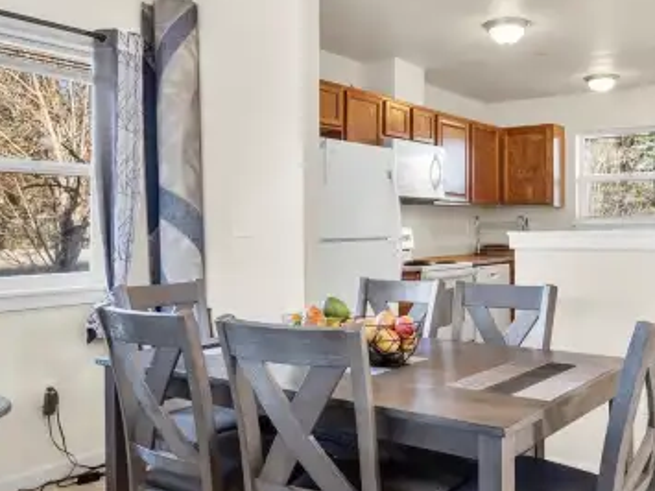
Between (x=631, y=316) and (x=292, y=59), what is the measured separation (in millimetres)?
1983

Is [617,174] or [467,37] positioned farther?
[617,174]

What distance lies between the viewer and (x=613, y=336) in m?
3.07

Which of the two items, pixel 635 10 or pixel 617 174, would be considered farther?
pixel 617 174

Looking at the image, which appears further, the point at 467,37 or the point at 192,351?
the point at 467,37

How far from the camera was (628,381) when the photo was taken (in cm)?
157

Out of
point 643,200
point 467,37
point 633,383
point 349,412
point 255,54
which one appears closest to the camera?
point 633,383

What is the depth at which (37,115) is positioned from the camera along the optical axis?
3639 mm

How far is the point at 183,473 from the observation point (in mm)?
2074

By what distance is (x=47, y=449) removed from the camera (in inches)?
139

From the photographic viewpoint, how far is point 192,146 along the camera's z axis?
3.82m

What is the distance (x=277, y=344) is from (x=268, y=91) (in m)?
2.20

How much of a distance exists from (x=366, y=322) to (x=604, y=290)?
137 centimetres

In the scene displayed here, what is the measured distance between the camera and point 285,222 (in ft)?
11.8

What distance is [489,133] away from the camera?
6164 mm

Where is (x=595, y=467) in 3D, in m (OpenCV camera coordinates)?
(1.18, 0.99, 3.12)

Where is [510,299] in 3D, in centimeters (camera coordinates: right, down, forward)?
(67, 20, 259)

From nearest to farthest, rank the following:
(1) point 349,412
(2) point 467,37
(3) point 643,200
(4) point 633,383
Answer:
(4) point 633,383 < (1) point 349,412 < (2) point 467,37 < (3) point 643,200

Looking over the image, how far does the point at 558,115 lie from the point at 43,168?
4.55 metres

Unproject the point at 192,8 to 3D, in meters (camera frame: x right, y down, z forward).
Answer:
(-0.68, -1.23, 3.86)

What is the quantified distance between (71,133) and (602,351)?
9.04ft

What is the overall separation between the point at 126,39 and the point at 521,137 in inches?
149

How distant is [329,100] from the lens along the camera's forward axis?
4.26 metres
